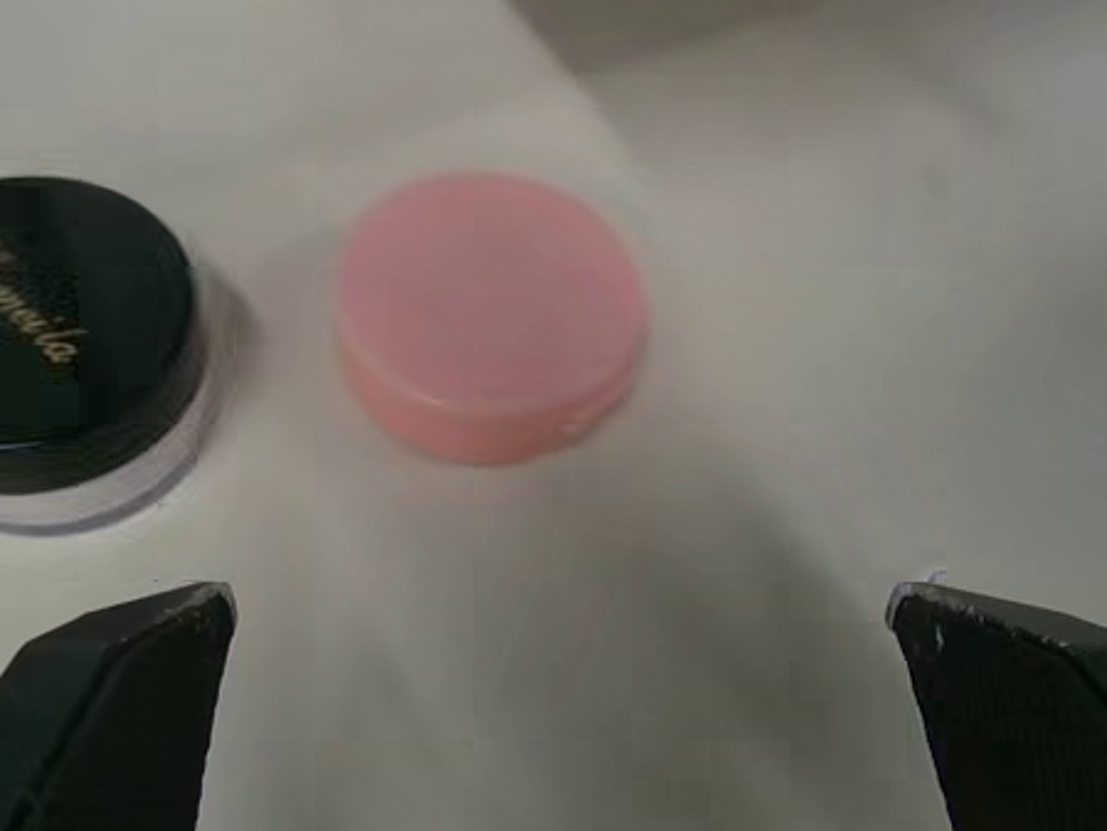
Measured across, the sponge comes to 0.05m.
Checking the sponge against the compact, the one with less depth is the compact.
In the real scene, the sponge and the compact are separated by 0.08m, point to point.
